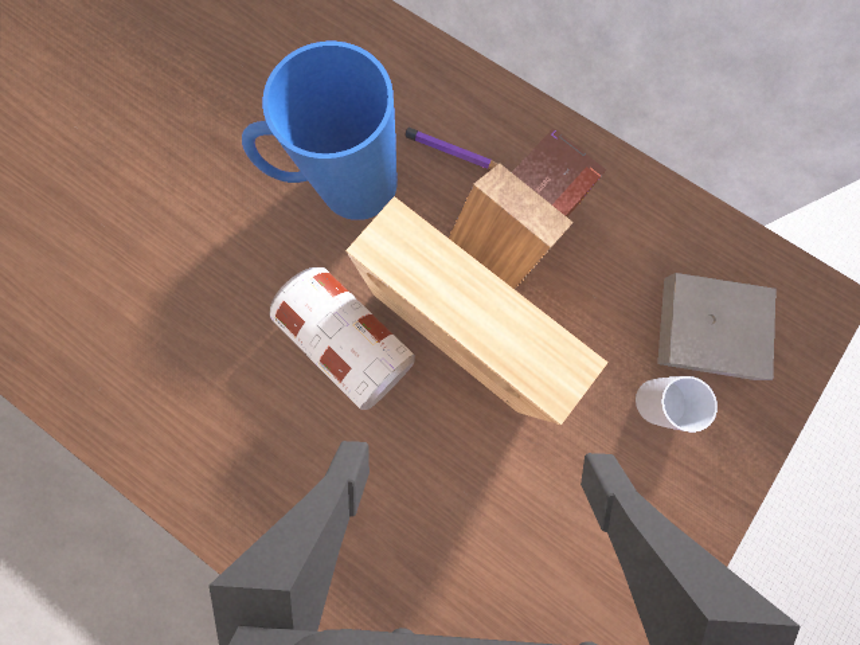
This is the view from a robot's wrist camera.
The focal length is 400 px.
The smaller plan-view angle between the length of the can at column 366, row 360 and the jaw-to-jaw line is 42°.
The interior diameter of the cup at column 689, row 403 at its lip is 4 cm.
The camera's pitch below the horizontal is 81°.
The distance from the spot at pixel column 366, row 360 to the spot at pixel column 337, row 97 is 23 cm.
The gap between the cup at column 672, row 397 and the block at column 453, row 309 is 8 cm.
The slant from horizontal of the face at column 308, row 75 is 87°.
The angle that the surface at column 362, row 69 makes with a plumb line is 3°.
